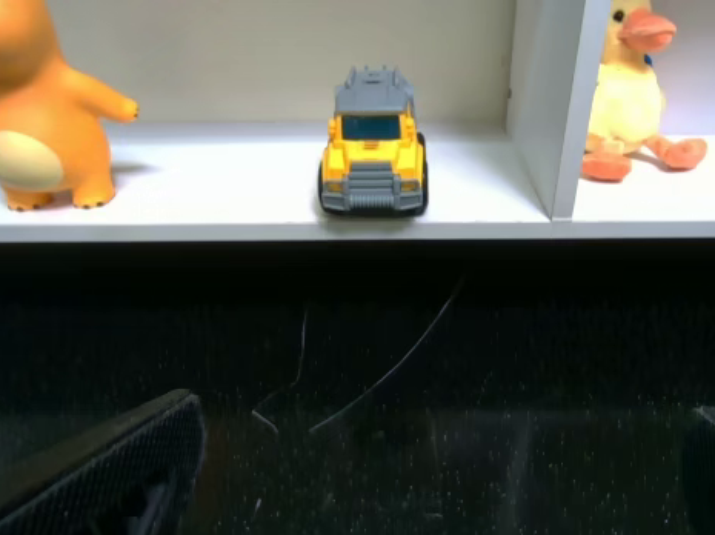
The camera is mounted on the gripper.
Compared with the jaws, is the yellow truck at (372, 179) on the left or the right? left
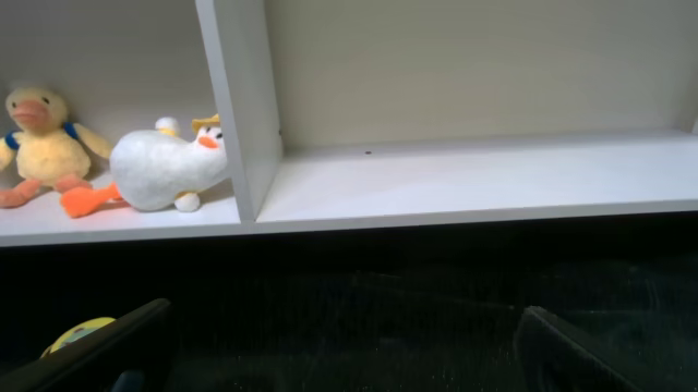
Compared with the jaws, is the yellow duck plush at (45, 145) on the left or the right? left
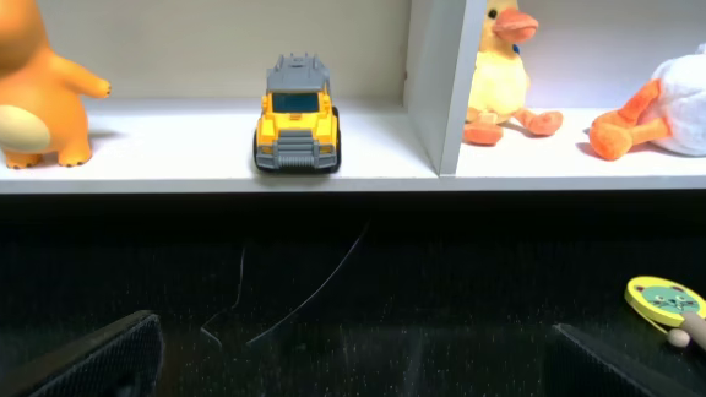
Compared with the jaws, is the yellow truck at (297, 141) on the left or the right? left
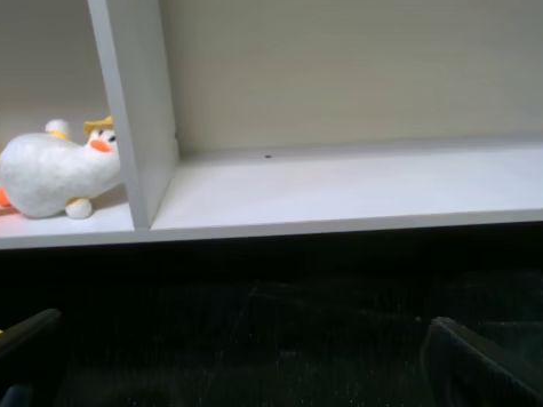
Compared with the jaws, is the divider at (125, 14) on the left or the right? left
